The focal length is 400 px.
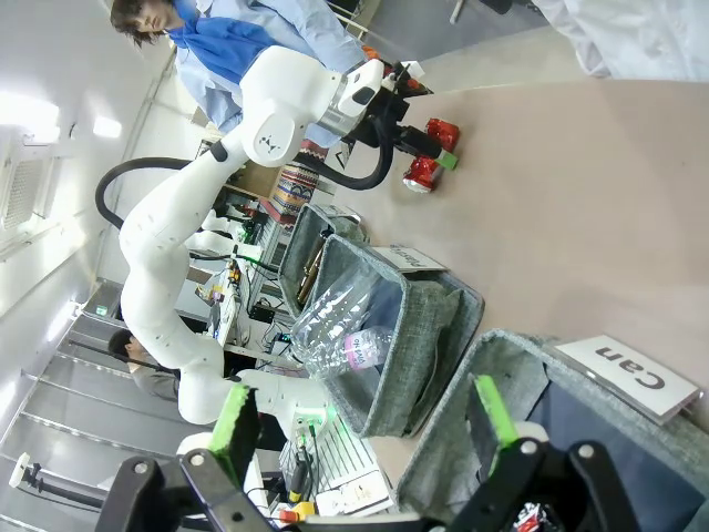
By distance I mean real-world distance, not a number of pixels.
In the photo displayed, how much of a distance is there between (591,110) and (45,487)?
4.060 metres

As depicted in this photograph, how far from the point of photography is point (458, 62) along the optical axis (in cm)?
225.9

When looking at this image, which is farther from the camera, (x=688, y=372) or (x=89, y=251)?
(x=89, y=251)

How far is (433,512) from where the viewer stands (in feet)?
1.226

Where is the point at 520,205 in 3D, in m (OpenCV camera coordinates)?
(0.202, -0.082, 0.458)

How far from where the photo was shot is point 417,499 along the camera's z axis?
374 mm

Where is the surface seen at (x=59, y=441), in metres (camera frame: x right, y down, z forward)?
(-3.058, 1.746, 3.062)

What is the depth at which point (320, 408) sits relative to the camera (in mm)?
1031

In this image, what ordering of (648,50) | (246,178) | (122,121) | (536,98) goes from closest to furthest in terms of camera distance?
1. (648,50)
2. (536,98)
3. (246,178)
4. (122,121)

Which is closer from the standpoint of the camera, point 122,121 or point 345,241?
point 345,241

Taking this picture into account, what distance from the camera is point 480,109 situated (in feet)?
1.909

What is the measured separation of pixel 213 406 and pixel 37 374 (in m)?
4.301

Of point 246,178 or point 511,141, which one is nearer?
point 511,141

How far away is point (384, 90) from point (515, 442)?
55.7 cm

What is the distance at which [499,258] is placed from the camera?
1.533 feet

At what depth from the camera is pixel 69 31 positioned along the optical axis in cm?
231.6

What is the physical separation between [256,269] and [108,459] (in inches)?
113.88

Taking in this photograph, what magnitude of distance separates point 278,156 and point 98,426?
14.657 ft

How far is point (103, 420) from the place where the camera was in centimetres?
365.8

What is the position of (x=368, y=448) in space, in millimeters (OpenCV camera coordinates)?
(30, 388, 829)

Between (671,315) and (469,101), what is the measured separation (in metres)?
0.490

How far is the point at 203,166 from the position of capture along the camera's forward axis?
56.7 cm

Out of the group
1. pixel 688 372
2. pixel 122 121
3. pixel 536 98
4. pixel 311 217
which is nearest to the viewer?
pixel 688 372
